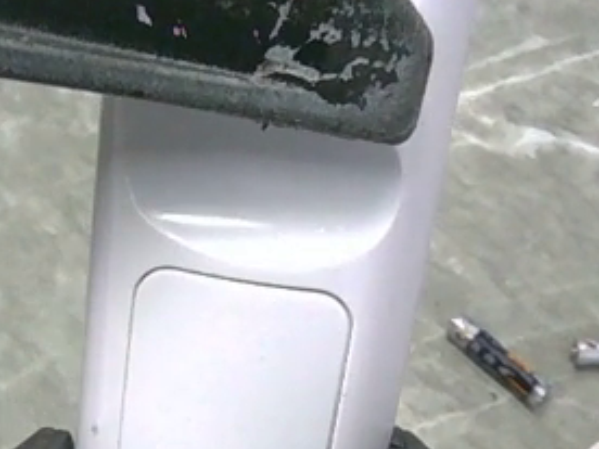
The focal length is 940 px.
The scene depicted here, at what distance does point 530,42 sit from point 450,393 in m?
0.152

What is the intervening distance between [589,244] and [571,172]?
0.030 metres

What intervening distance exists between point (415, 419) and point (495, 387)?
32mm

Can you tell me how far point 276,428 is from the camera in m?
0.119

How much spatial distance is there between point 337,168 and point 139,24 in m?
0.030

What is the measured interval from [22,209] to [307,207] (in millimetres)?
292

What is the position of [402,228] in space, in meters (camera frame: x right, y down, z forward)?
(0.013, 0.001, 0.117)

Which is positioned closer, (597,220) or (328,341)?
(328,341)

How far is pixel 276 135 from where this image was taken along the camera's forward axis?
0.374ft

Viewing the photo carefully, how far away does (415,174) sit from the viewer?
11.6cm

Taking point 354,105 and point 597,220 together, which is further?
point 597,220

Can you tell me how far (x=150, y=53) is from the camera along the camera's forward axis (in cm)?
9.9

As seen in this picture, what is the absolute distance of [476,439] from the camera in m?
0.338

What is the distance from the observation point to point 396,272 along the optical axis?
0.389ft

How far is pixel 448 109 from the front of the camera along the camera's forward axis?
0.118m

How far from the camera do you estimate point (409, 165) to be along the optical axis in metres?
0.116

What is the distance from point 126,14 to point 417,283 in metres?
0.050

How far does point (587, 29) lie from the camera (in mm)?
401

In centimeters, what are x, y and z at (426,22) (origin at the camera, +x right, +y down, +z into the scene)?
(1.4, -2.2, 11.0)

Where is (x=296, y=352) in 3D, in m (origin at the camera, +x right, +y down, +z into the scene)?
(0.000, 0.016, 0.118)
